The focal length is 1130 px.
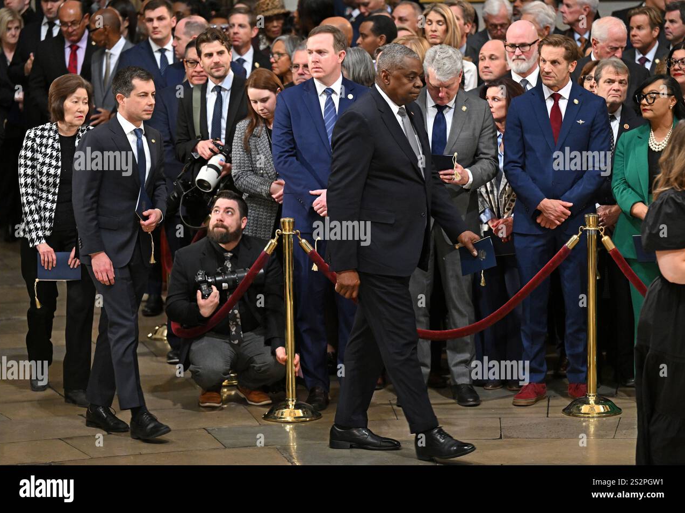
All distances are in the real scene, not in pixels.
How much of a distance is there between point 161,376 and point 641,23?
4.94 meters

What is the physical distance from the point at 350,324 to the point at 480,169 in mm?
1307

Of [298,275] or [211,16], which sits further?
[211,16]

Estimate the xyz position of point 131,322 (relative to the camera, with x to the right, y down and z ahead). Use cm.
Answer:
(-121, 38, 649)

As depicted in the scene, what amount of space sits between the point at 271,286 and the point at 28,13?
21.3ft

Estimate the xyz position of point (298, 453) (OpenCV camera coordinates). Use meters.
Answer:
(-0.24, 1.08, 6.20)

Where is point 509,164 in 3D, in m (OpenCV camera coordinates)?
(1.09, -0.60, 7.36)

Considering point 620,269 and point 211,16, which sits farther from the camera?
point 211,16

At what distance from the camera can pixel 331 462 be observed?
6.04 meters

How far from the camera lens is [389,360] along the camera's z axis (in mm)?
5875

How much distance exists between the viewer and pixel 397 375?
5.87 metres

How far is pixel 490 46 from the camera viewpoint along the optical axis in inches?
332

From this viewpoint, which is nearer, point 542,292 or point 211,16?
point 542,292

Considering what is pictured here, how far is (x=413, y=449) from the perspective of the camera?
626cm

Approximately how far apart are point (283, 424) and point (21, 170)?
240cm

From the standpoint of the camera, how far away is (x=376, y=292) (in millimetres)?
5899

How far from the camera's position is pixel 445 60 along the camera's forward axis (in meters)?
7.31

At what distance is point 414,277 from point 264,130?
1.42 m

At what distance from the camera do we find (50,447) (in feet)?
20.9

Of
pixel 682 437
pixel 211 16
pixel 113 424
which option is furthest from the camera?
pixel 211 16

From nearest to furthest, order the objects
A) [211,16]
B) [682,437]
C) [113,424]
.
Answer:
[682,437] → [113,424] → [211,16]

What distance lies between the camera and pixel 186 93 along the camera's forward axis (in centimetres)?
828
